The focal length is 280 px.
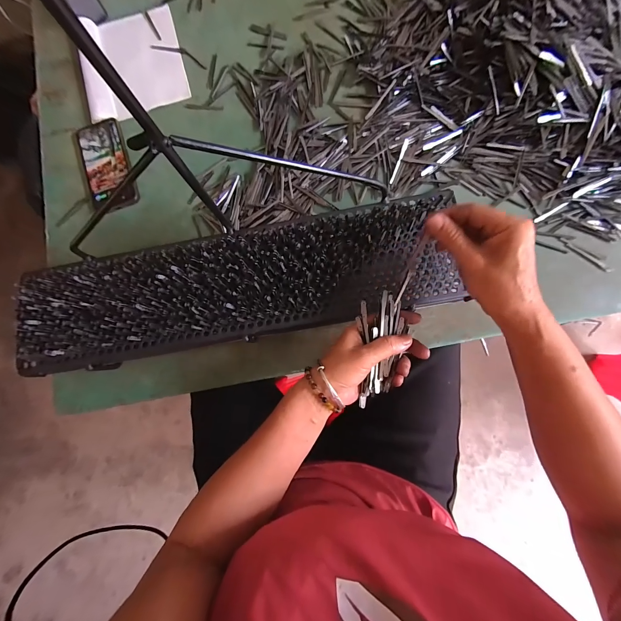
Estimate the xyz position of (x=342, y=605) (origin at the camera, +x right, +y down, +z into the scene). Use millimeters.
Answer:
(23, 204, 197)

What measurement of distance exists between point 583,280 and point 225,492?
546mm

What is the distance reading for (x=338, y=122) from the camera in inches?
18.34

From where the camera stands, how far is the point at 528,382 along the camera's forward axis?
27.6 cm

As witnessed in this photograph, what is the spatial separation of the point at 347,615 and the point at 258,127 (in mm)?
598

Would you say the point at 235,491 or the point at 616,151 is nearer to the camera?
the point at 235,491

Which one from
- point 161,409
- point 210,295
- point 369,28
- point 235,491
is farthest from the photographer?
point 161,409

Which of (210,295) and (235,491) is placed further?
(210,295)

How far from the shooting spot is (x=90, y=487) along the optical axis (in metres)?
1.06

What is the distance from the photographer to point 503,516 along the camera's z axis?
37.18 inches

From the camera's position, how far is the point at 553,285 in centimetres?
41.7

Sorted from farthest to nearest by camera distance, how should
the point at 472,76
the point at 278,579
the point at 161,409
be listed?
the point at 161,409, the point at 472,76, the point at 278,579

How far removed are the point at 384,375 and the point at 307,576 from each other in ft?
0.59

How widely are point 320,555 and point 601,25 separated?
2.312 feet

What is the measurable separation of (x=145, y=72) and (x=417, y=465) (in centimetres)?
80.0

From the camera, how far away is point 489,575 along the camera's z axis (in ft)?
0.66

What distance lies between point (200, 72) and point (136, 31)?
15.3 centimetres

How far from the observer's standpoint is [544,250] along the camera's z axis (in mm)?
417

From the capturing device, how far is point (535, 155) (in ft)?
1.38

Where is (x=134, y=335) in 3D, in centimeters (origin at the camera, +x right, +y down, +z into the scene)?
(-22.2, 3.1, 35.9)

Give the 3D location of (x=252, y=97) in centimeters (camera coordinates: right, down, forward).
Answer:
(-9.9, -36.3, 48.5)

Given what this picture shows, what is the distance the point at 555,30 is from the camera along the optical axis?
0.38m

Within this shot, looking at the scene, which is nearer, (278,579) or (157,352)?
(278,579)
